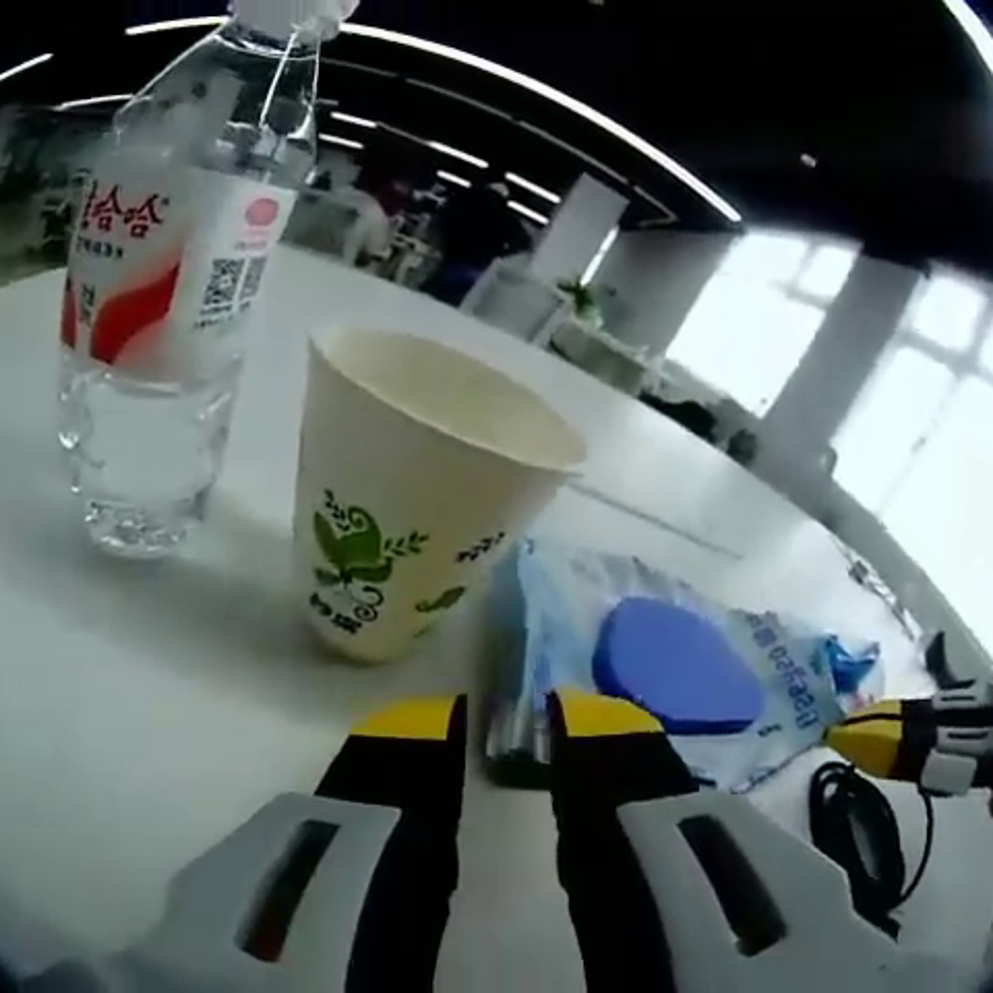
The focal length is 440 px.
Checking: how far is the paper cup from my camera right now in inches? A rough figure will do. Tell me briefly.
Maybe 3 in.

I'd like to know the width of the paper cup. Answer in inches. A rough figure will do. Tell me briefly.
I'd put it at 2 in.

